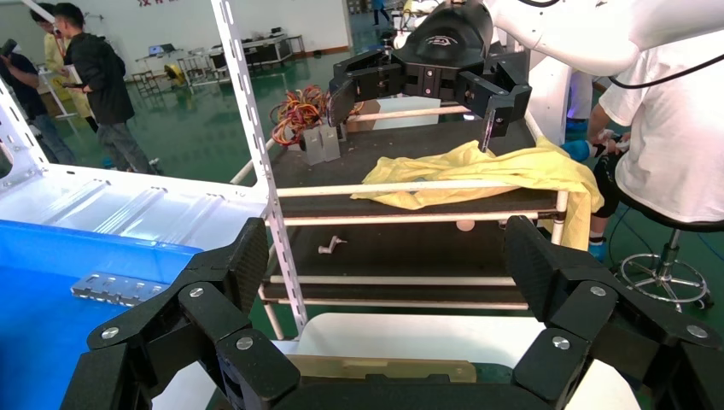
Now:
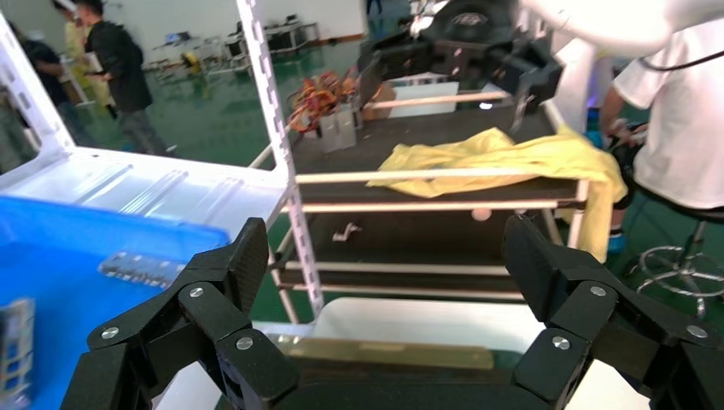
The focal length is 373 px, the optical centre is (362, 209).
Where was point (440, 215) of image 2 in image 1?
[424, 227]
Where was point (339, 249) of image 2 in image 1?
[323, 263]
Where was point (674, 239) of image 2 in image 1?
[652, 247]
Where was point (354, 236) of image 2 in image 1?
[339, 248]
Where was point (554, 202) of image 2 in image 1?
[535, 213]
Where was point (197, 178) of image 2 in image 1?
[177, 195]
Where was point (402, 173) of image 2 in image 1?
[385, 186]
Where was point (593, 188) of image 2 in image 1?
[572, 198]
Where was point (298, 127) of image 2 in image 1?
[281, 140]
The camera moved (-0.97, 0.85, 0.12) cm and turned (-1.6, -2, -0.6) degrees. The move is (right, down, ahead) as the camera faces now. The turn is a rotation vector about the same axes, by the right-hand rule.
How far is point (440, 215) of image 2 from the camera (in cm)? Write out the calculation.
Same point in image 1: (424, 227)
Lens distortion: small
Corrected for the turn = (424, 227) rotated by (1.6, 2, 0.6) degrees = (437, 217)
Disparity in x = 437 - 440 = -3 px, too small to triangulate
Depth ≈ 174.8 cm
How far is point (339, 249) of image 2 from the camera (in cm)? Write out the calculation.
Same point in image 1: (323, 263)
Lens distortion: small
Corrected for the turn = (323, 263) rotated by (1.6, 2, 0.6) degrees = (336, 252)
Disparity in x = 336 - 339 = -3 px, too small to triangulate
Depth ≈ 159.3 cm
